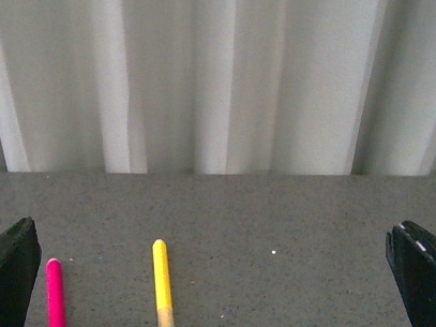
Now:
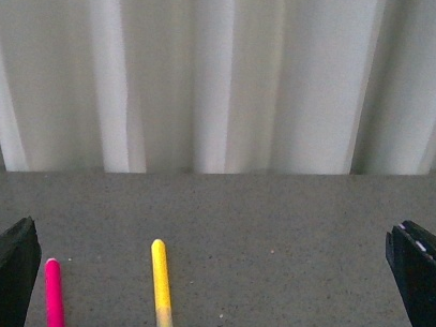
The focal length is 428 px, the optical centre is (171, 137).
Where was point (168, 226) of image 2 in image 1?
[169, 227]
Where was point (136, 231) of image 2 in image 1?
[137, 231]
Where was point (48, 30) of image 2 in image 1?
[50, 31]
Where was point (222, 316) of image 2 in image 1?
[223, 317]
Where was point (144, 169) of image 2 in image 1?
[145, 170]
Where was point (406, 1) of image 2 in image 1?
[407, 2]
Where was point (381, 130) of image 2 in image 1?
[382, 131]
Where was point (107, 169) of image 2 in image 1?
[108, 170]
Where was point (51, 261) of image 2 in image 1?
[53, 261]
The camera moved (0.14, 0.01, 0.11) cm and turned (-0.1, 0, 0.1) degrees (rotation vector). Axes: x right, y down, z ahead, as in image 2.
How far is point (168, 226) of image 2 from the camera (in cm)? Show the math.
In image 1: (169, 227)
Lens distortion: small
Without the rotation = (169, 227) rotated by (0.1, 0, -0.1) degrees = (169, 226)
Disparity in x = 169 - 168 = 1 px, too small to triangulate
Depth by eye ≈ 54.9 cm
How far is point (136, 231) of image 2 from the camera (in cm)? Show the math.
In image 1: (137, 231)
Lens distortion: small
Without the rotation = (137, 231) rotated by (0.1, 0, -0.1) degrees = (137, 230)
Disparity in x = 137 - 136 = 1 px, too small to triangulate
Depth by eye ≈ 54.3 cm
